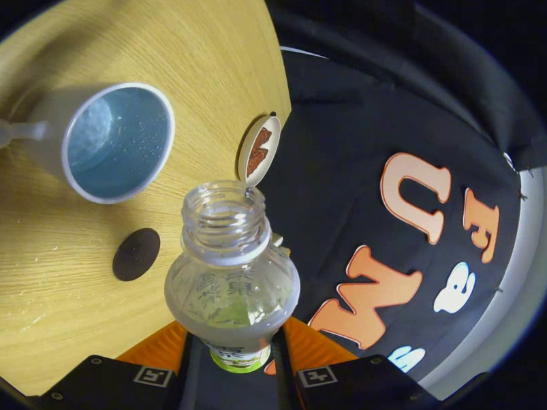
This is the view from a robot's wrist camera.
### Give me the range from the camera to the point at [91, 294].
Somewhere near 0.236 m.

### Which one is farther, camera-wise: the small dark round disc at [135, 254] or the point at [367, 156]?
The point at [367, 156].

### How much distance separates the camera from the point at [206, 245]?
Roughly 0.074 m.

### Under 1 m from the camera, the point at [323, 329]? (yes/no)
yes

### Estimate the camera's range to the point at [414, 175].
Around 0.711 m.

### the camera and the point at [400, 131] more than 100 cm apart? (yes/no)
no

